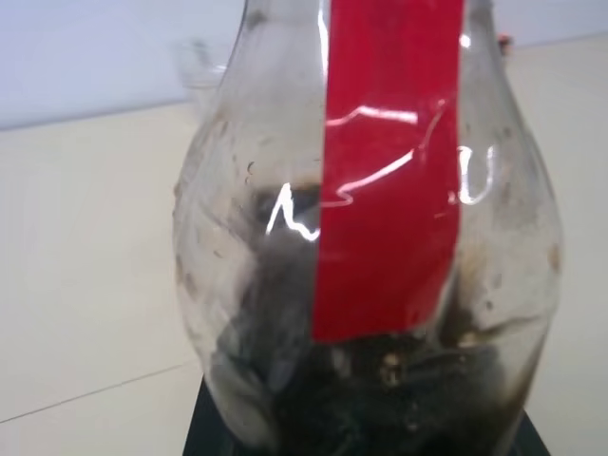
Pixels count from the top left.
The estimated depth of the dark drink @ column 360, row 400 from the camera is 0.059 m.
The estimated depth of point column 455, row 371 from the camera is 0.086 m.
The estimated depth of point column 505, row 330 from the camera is 0.122 m.
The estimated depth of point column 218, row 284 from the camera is 0.140 m.
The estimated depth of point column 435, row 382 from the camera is 0.066 m.
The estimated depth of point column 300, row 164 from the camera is 0.171 m.
